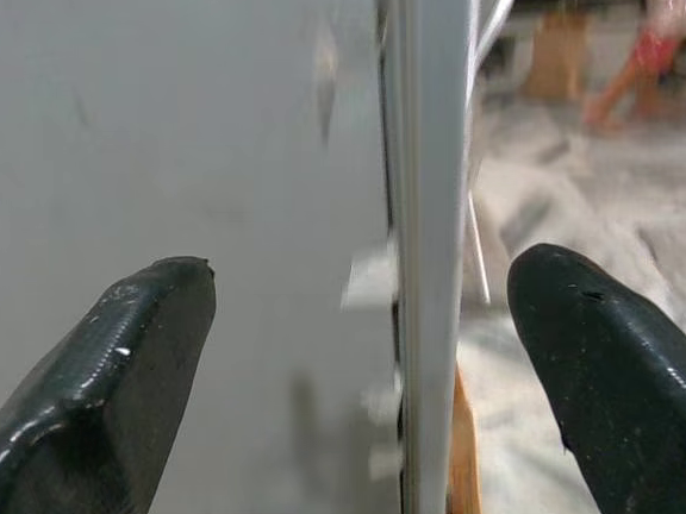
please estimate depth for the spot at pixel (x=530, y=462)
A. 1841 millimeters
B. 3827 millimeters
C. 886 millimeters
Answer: C.
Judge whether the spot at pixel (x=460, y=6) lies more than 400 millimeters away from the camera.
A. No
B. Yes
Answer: A.
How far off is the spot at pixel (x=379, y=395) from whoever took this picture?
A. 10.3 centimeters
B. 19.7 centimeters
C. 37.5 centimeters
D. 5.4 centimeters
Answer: C.
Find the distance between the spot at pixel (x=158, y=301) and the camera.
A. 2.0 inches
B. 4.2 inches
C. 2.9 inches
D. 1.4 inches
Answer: C.
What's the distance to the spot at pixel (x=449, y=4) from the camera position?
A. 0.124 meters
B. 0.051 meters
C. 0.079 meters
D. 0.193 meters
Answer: D.
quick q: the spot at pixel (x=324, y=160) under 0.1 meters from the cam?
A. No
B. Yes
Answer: A.
